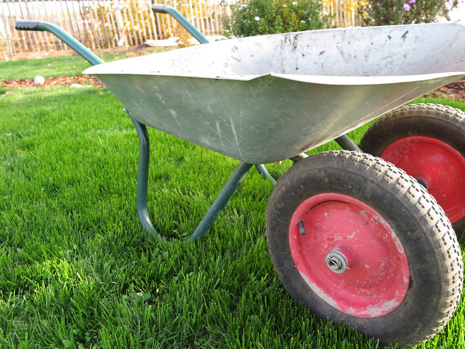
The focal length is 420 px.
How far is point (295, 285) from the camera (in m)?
0.813
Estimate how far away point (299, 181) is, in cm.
72.8
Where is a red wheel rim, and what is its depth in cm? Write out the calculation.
Location: (362, 251)
Edges: (303, 202), (395, 307)
Size in pixels = sqrt((395 - 303)^2 + (307 - 202)^2) = 140 px
Actual size ≈ 25.1 cm
Distance = focal length * actual size / size in pixels = 420 * 25.1 / 140 = 75.3 cm
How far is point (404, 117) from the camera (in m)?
0.970
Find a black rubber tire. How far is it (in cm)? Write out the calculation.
Location: (406, 224)
Edges: (293, 167), (451, 315)
Size in pixels = sqrt((451 - 293)^2 + (315 - 167)^2) = 216 px
Actual size ≈ 34.2 cm
Distance = focal length * actual size / size in pixels = 420 * 34.2 / 216 = 66.5 cm
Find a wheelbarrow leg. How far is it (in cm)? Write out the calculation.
Location: (145, 182)
Edges: (139, 172), (223, 208)
Size in pixels = sqrt((223 - 139)^2 + (208 - 172)^2) = 91 px
Actual size ≈ 22.1 cm
Distance = focal length * actual size / size in pixels = 420 * 22.1 / 91 = 102.0 cm
